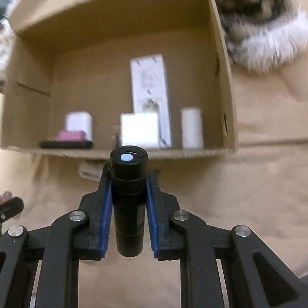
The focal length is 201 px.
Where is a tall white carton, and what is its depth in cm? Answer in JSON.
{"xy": [150, 87], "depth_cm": 25.3}
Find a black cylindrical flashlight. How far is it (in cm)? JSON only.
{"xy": [129, 208], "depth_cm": 10.8}
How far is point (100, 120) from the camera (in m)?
0.295
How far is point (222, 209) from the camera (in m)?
0.193
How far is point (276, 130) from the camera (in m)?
0.206
